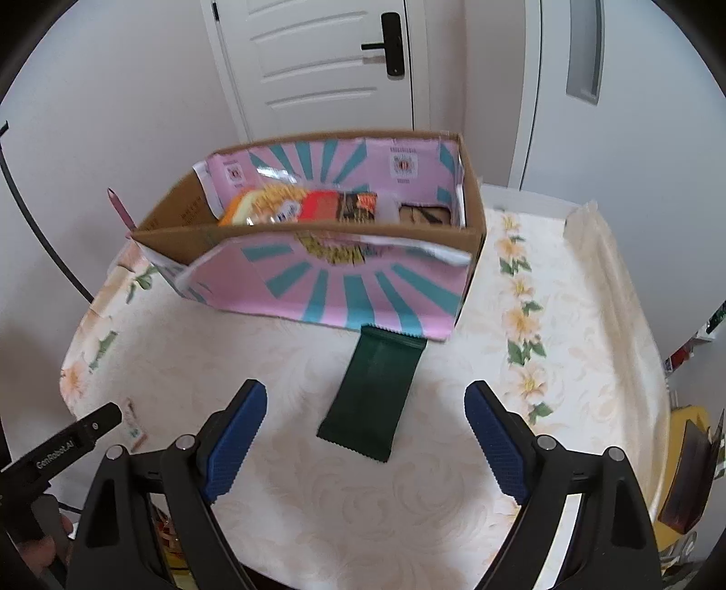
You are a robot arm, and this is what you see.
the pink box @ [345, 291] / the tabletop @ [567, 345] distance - 19.9 centimeters
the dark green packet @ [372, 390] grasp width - 4.8 centimeters
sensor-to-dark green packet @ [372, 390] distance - 19.2 centimeters
